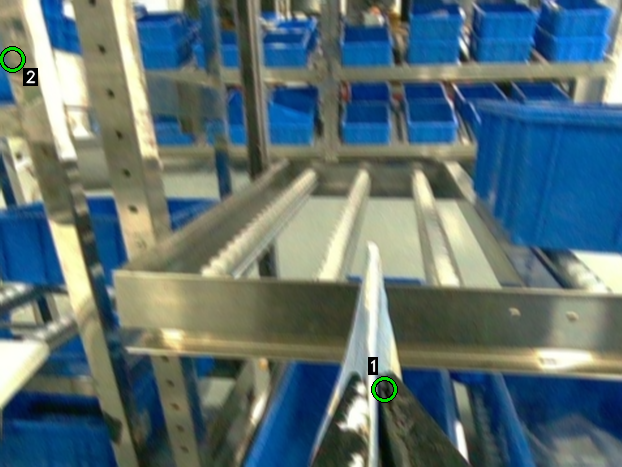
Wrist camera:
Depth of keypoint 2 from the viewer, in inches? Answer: 24.0 inches
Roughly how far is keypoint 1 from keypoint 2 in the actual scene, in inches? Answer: 26.1 inches
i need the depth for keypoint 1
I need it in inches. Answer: 3.5 inches
